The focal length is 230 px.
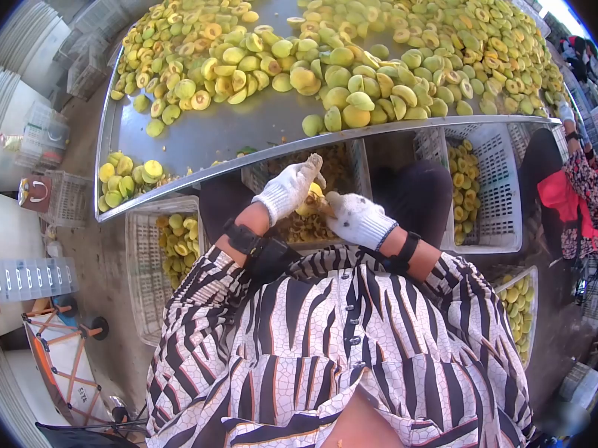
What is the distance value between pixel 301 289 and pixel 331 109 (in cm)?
37.1

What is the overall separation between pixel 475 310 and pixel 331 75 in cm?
54.1

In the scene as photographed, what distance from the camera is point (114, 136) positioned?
23.10 inches

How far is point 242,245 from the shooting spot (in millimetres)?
338

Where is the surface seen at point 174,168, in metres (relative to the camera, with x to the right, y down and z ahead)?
(-0.333, -0.149, 0.542)

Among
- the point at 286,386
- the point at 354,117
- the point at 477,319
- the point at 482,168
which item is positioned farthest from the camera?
the point at 482,168

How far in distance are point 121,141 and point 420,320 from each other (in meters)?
0.923

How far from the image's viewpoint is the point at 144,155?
556mm

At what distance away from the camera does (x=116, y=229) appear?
952 mm

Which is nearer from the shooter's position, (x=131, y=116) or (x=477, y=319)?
(x=477, y=319)

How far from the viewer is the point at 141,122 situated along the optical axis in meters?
0.573

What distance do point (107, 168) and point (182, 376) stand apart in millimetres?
640

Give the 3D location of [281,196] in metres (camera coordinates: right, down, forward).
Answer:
(-0.026, -0.041, 0.342)

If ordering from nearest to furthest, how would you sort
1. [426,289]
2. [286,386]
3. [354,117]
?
[286,386] → [426,289] → [354,117]

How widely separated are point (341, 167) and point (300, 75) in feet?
1.455

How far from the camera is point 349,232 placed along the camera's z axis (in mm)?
370

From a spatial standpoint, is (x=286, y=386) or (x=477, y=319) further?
(x=477, y=319)

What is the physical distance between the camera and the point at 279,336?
0.231m

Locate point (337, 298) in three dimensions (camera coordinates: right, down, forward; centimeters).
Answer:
(5.4, 10.5, 31.1)

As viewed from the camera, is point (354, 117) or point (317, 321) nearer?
point (317, 321)

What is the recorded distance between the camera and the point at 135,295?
2.223 feet

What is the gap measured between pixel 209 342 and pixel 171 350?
51 millimetres

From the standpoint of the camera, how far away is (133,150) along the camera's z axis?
1.859ft
